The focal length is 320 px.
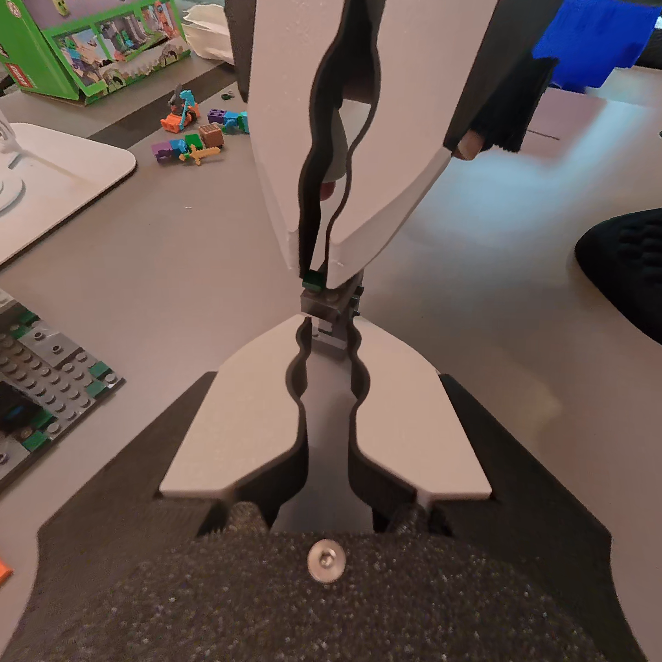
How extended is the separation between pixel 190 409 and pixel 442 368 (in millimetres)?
147

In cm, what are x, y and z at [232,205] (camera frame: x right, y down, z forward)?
(-8.2, -10.3, 26.7)

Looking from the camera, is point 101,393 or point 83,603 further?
point 101,393

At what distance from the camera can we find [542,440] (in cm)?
16.3

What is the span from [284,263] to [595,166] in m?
0.336

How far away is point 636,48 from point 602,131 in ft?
0.474

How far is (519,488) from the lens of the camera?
63 millimetres

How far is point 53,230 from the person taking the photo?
24.1cm

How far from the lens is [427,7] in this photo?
0.080 metres

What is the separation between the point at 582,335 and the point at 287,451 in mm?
220

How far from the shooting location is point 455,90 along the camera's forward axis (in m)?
0.083

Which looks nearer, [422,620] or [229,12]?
[422,620]

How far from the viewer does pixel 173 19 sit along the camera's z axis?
1.375 feet

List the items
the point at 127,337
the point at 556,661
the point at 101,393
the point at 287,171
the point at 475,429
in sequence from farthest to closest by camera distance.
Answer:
the point at 127,337 > the point at 101,393 > the point at 287,171 > the point at 475,429 > the point at 556,661

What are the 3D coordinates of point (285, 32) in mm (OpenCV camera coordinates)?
(-13, -83, 92)

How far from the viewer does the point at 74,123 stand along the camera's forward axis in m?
0.334

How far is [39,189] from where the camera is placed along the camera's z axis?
0.262 metres
